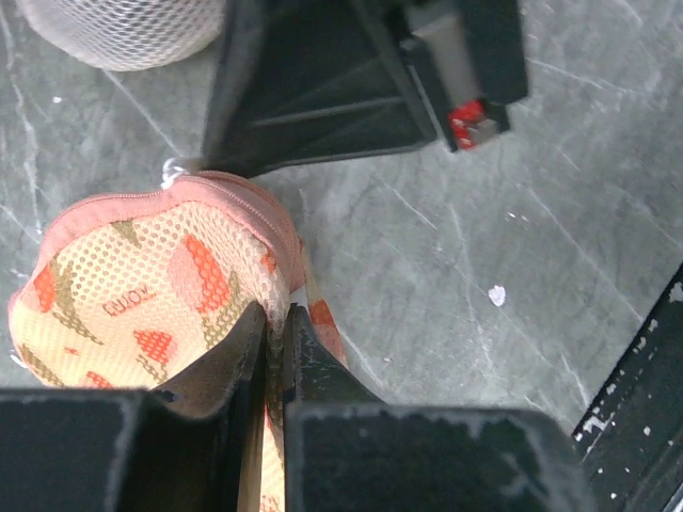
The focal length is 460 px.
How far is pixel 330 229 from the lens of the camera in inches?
10.07

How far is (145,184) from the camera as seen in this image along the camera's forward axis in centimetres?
25.7

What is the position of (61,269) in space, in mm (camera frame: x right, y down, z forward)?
(-104, 5, 162)

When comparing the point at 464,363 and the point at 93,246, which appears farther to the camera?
the point at 464,363

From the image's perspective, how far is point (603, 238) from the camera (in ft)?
0.82

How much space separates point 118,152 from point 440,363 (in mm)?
219

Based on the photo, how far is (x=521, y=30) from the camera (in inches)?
3.69

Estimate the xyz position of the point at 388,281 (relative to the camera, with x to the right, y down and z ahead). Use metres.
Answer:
(0.026, 0.014, 0.258)

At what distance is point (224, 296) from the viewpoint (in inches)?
5.96

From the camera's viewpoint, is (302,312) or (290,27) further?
(302,312)

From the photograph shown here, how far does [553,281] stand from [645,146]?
3.14 inches

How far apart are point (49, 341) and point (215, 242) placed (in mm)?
93

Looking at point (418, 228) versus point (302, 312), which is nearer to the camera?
point (302, 312)

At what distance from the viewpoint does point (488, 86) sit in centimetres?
10.7

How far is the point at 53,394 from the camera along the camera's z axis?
0.03 metres

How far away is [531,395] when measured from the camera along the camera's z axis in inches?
10.32

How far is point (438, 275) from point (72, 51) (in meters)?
0.23

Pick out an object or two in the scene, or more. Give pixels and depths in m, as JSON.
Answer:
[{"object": "bag", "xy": [148, 278], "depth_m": 0.158}]
